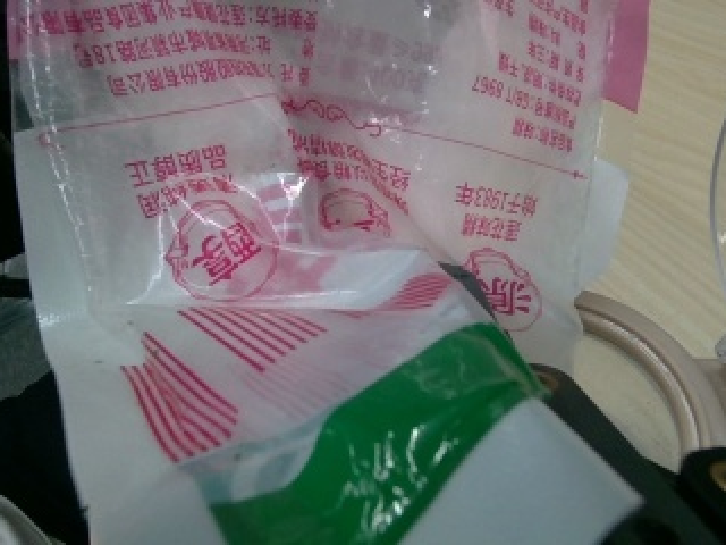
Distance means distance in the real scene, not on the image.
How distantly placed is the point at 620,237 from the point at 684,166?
0.062 meters

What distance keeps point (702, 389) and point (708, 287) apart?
0.136 m

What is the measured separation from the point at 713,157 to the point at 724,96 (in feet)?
0.187

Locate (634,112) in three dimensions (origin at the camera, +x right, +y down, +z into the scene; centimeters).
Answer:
(16.8, -9.9, 29.7)

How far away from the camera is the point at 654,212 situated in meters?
0.254

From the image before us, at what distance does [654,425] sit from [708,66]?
25.1 centimetres

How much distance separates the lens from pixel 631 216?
25.6 centimetres

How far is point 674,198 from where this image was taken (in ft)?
0.837

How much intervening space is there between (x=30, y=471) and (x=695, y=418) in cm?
42.6

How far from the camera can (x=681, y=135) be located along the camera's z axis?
0.919ft

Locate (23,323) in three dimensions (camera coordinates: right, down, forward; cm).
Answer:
(-92.0, 13.9, 136.9)

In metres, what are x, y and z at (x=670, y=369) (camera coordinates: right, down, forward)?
(0.074, 0.023, 0.115)

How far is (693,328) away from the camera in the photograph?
0.695 feet

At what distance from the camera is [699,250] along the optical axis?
0.765ft

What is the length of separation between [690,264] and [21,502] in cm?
44.3

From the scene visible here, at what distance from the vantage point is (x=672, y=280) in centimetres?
22.8

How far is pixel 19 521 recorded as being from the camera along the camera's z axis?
11.99 inches

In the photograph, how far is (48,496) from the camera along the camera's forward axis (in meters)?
0.354
